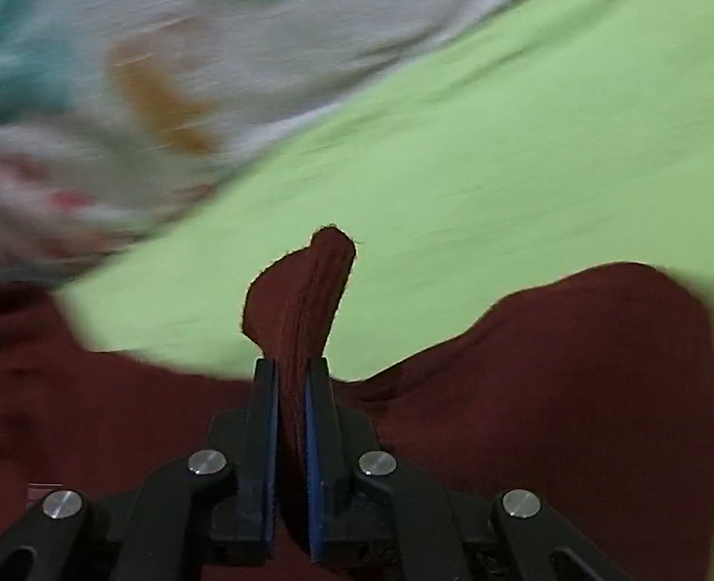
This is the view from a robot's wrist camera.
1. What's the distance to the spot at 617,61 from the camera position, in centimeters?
around 24.4 centimeters
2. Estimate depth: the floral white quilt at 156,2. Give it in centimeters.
around 27.8 centimeters
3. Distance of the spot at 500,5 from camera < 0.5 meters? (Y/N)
Y
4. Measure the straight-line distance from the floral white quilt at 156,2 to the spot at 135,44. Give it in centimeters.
around 3.7 centimeters
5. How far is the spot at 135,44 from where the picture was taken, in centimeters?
around 29.3 centimeters
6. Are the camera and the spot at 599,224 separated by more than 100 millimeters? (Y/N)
Y
